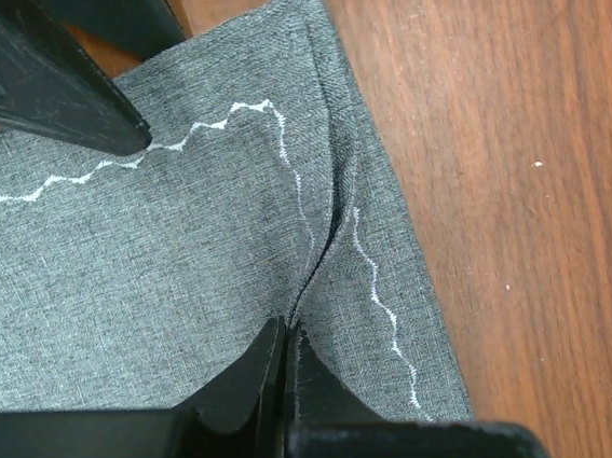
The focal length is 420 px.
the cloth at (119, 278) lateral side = Left
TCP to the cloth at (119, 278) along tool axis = 3.2 cm
